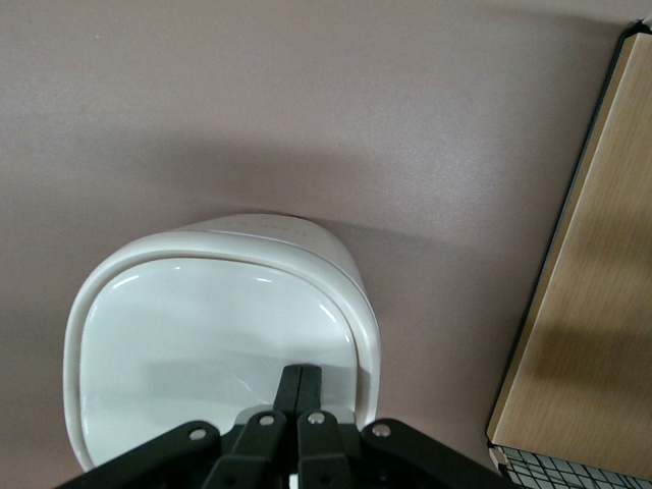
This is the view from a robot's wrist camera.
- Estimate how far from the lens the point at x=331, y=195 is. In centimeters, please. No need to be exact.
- approx. 28 centimeters
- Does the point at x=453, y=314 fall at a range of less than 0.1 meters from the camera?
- no
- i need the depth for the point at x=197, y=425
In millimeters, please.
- approx. 106 millimeters
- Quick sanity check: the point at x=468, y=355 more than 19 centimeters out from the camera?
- yes
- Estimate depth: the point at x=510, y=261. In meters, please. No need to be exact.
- approx. 0.28 meters
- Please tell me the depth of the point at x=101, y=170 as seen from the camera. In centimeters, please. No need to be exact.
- approx. 28 centimeters
